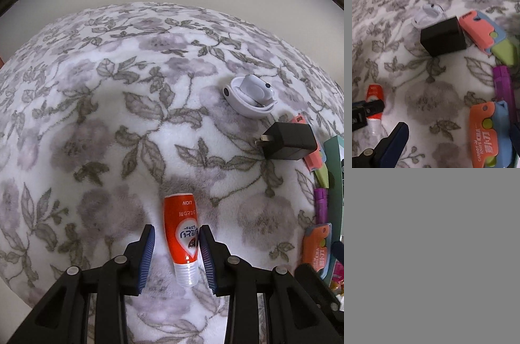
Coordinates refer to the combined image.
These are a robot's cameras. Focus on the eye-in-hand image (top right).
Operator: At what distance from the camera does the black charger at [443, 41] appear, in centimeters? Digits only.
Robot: 16.1
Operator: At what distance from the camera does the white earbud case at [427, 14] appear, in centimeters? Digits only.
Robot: 22.0
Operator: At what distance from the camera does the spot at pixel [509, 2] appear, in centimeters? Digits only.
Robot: 17.9
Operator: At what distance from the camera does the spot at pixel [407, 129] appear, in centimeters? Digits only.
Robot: 11.0
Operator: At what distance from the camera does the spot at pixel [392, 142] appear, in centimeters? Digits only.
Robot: 8.5
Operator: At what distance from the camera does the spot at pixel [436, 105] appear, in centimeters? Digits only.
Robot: 16.5
